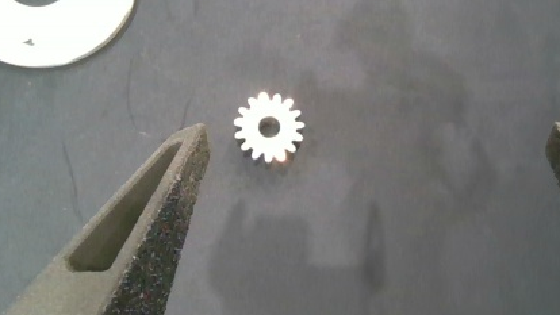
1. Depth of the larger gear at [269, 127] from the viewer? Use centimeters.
33.2
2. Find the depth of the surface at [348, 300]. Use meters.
0.330
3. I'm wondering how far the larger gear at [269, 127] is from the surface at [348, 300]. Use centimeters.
14.4
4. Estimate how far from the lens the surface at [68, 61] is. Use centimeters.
34.3
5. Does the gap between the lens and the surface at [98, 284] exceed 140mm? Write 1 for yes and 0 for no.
0
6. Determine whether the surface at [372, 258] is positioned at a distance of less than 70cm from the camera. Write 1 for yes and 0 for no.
1
